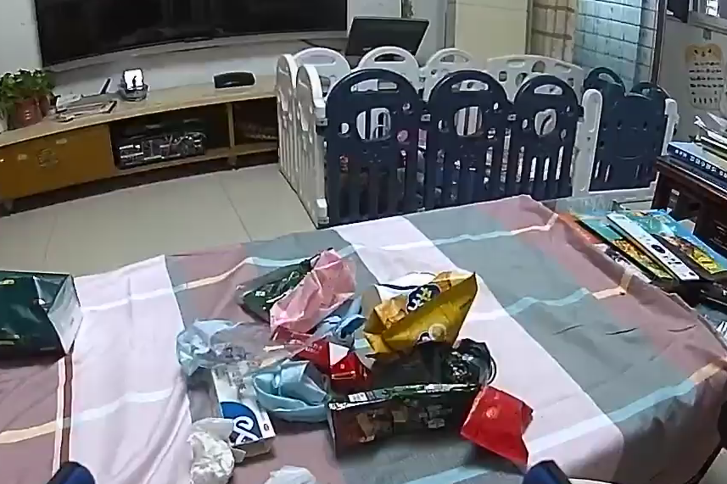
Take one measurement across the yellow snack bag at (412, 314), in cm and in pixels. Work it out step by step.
Actual size: about 11.3 cm
Edges: (365, 325), (473, 302)
Size in the image = sqrt((473 - 365)^2 + (325 - 302)^2) = 110 px
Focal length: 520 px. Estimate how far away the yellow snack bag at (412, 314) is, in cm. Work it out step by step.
Distance from the camera = focal length * actual size / size in the image = 520 * 11.3 / 110 = 53.4 cm
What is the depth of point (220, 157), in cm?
247.0
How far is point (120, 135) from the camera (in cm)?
224.9
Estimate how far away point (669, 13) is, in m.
2.457
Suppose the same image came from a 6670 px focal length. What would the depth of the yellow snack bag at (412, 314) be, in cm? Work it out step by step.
Distance from the camera = focal length * actual size / size in the image = 6670 * 11.3 / 110 = 685.2 cm
